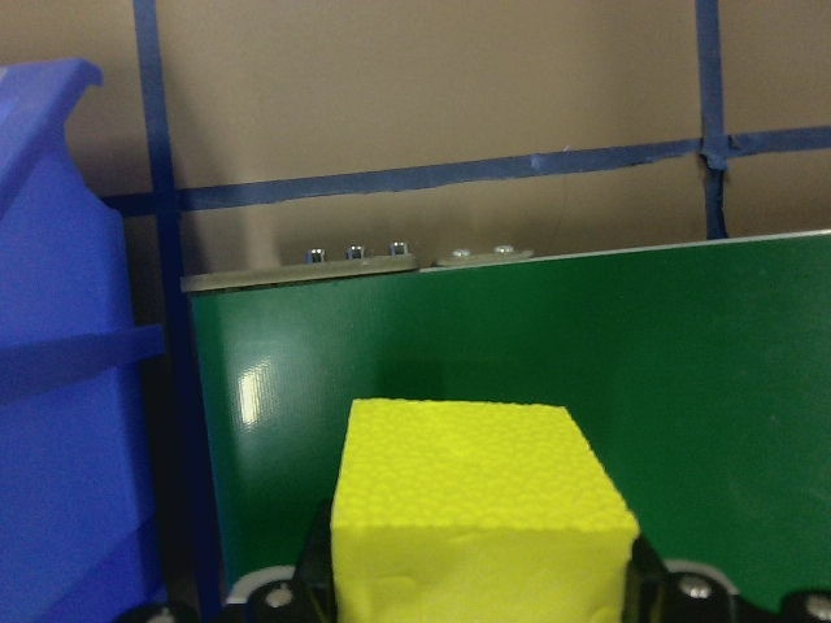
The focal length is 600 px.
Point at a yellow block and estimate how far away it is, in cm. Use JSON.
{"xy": [481, 512], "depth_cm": 13.0}
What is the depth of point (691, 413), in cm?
20.1
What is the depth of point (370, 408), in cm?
16.9
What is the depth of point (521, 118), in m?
0.263
